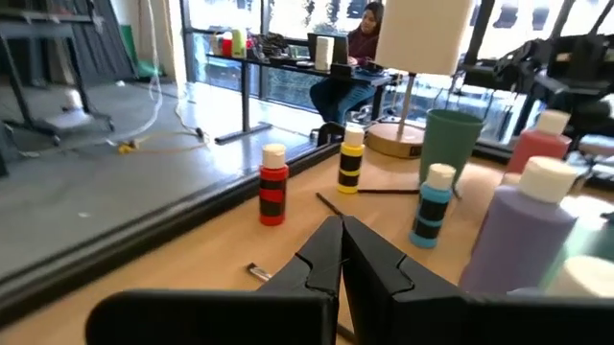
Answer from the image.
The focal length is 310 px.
Which horizontal direction in the image must a gripper holding the yellow bottle @ (352, 147) go to deliver it to the white cap @ (549, 175), left or right?
A) left
B) right
Answer: B
If a hand at the photo's centre reaches for the white cap @ (549, 175), does it go right or left?
A) left
B) right
Answer: B
Would an on-camera flash light the white cap @ (549, 175) less strongly than the red paint bottle @ (273, 168)?
A) yes
B) no
Answer: B
